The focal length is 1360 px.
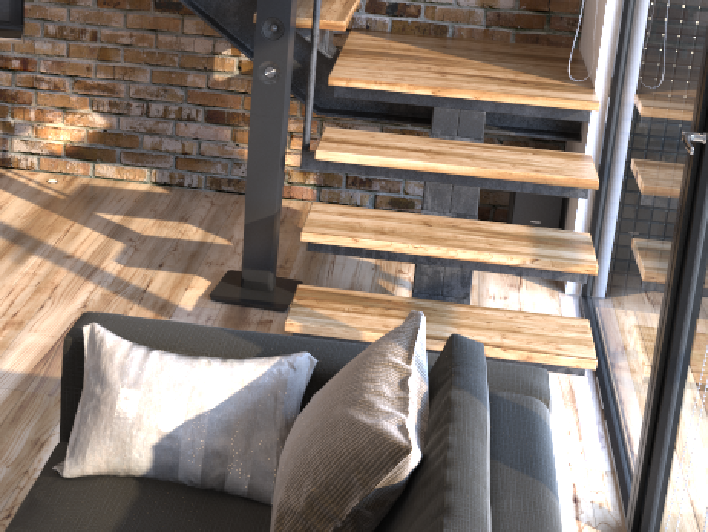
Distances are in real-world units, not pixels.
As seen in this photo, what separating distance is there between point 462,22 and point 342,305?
1662 mm

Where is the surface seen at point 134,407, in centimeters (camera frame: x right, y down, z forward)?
(-43, 27, 262)

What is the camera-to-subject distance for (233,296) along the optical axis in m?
4.52

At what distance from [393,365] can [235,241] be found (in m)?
2.66

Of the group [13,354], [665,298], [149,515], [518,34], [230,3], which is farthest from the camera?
[518,34]

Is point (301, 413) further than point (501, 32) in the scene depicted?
No

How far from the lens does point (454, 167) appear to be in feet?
14.1

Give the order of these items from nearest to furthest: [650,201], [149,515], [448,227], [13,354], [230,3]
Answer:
[149,515], [650,201], [13,354], [448,227], [230,3]

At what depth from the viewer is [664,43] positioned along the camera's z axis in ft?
12.1

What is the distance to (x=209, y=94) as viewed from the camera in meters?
5.47

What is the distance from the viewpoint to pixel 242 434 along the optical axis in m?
2.62

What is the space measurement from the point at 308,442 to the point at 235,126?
326 cm

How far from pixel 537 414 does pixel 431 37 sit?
2875 mm

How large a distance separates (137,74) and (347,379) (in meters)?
3.27

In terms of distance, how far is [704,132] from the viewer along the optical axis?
3.01 meters

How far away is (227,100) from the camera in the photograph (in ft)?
18.0

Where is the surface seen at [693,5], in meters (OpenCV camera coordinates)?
(0.81, -0.63, 3.32)

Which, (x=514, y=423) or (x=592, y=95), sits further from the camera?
(x=592, y=95)

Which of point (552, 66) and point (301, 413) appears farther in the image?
point (552, 66)

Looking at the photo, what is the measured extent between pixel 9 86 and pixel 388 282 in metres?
1.88

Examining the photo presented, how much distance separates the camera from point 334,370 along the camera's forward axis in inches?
108

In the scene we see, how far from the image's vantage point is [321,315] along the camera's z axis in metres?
4.02

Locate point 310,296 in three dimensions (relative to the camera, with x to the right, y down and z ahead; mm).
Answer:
(-134, 92, 4145)
